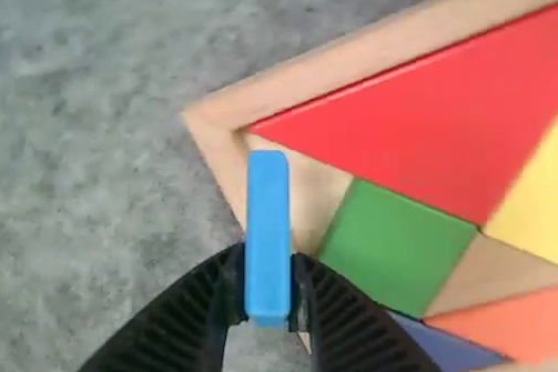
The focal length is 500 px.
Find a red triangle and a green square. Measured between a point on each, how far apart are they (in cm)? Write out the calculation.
Red triangle: at (458, 118), depth ≈ 12.6 cm
Green square: at (395, 248), depth ≈ 14.5 cm
Gap in the image plane ≈ 3.7 cm
Depth gap = 14.5 - 12.6 = 1.9 cm
Total distance = sqrt(gap in the image plane^2 + depth gap^2) = sqrt(3.7^2 + 1.9^2) = 4.2 cm
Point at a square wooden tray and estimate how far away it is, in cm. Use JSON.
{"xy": [381, 52], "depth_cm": 12.2}
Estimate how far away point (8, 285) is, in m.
0.172
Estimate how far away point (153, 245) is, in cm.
16.1
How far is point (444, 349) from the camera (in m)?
0.161
